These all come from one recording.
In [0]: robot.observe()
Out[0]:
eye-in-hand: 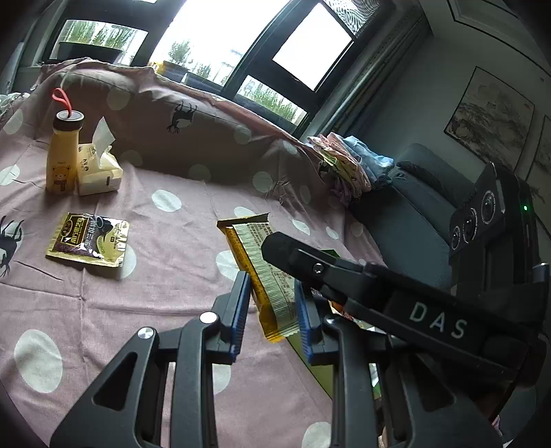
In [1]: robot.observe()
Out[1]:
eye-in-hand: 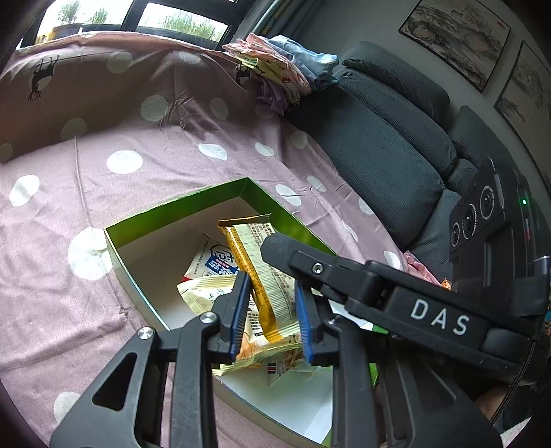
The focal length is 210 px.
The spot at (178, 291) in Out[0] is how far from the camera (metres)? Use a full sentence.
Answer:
Relative to the camera, the spot at (178, 291) in Out[0] sits at a depth of 0.256 meters.
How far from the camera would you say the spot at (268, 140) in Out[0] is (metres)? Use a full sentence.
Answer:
Seen from the camera, the spot at (268, 140) in Out[0] lies at a depth of 0.671 meters.
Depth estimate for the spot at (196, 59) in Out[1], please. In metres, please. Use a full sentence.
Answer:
The camera is separated from the spot at (196, 59) in Out[1] by 0.400 meters.
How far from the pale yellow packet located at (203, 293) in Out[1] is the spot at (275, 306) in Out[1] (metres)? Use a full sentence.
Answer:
The vector from the spot at (275, 306) in Out[1] to the pale yellow packet located at (203, 293) in Out[1] has a length of 0.085 meters.
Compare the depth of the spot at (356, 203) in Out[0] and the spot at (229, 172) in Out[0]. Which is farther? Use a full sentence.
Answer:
Comparing the spot at (229, 172) in Out[0] and the spot at (356, 203) in Out[0], the more distant object is the spot at (356, 203) in Out[0].
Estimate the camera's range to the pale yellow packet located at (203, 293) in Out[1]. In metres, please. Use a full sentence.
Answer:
The estimated depth of the pale yellow packet located at (203, 293) in Out[1] from the camera is 0.169 meters.
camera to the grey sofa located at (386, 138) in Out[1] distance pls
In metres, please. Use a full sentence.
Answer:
The distance between the lens and the grey sofa located at (386, 138) in Out[1] is 0.661 meters.
